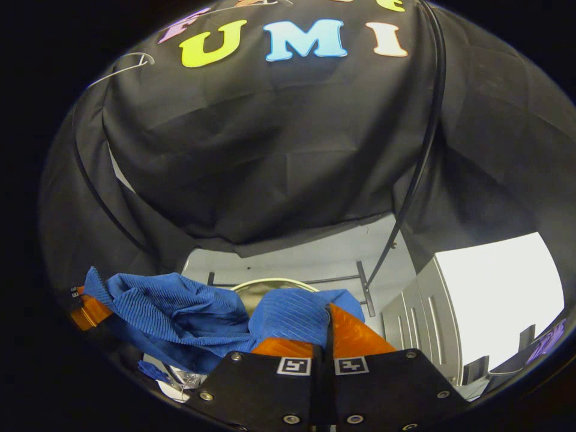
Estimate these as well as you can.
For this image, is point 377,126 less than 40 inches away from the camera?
yes
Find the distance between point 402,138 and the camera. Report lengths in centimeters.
about 75.2 centimeters
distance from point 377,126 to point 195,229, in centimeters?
about 116.5 centimeters
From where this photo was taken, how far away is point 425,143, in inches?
about 10.2 inches
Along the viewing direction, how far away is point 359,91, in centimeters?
about 60.2 centimeters
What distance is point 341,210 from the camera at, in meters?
about 1.078 meters
